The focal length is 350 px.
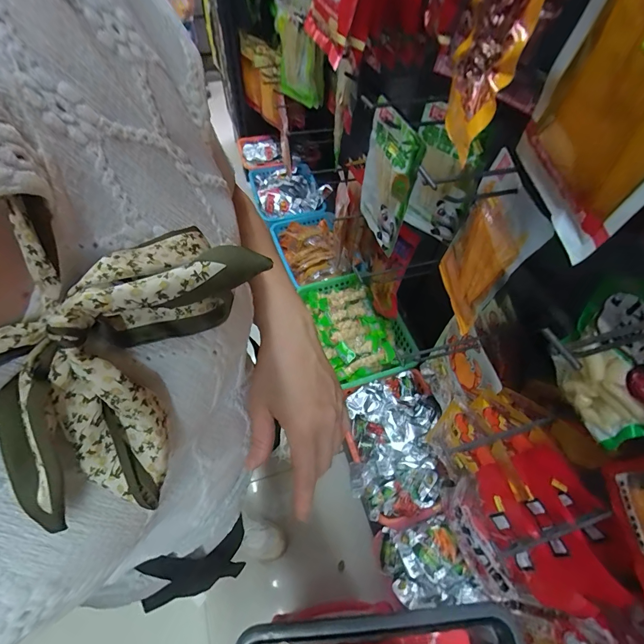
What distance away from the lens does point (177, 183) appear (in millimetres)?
187

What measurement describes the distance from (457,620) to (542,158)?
0.513 metres

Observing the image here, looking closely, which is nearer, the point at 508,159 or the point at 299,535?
the point at 508,159

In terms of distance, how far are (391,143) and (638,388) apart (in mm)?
462

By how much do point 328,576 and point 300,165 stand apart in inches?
61.05

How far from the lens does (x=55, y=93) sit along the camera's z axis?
0.144 metres

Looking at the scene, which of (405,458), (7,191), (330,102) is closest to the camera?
(7,191)

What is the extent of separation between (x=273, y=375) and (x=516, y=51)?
0.324 m

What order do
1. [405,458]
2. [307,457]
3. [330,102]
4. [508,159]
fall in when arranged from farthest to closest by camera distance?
[330,102], [405,458], [508,159], [307,457]

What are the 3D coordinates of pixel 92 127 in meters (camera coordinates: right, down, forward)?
(-0.100, -0.085, 0.153)

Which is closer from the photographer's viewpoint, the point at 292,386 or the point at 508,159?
the point at 292,386

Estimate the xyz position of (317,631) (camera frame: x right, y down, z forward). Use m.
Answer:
(-0.005, 0.345, 0.392)

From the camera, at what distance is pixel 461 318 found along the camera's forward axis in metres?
0.621

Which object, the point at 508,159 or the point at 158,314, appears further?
the point at 508,159

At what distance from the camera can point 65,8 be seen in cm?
15.0

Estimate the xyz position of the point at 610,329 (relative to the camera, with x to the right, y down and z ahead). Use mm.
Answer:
(351, 9, 427)

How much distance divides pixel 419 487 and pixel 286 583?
0.479 meters

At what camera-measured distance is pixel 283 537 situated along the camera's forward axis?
3.320ft

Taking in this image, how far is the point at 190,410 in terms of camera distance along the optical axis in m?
0.184

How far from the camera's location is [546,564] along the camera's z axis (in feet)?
1.721

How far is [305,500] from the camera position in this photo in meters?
0.268

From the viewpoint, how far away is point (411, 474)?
2.903ft

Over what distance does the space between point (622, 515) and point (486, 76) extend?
54.2cm
